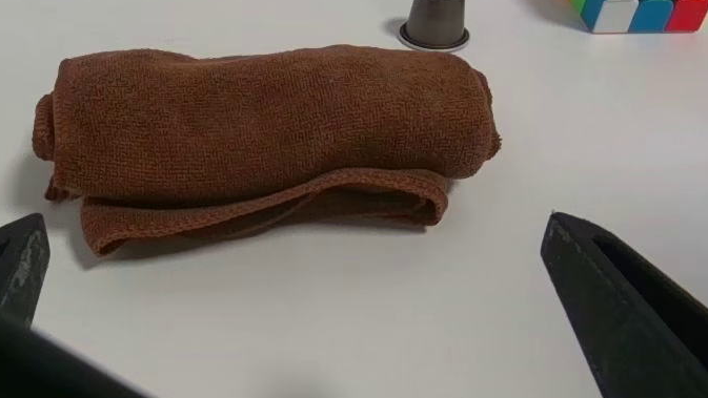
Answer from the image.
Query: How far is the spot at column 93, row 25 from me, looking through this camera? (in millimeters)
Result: 362 mm
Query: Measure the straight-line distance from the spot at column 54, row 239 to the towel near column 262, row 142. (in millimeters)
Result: 87 mm
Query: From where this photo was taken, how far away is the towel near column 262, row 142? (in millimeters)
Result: 232 mm
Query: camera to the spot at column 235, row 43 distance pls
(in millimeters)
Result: 356 mm
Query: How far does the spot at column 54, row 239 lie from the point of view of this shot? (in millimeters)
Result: 238 mm
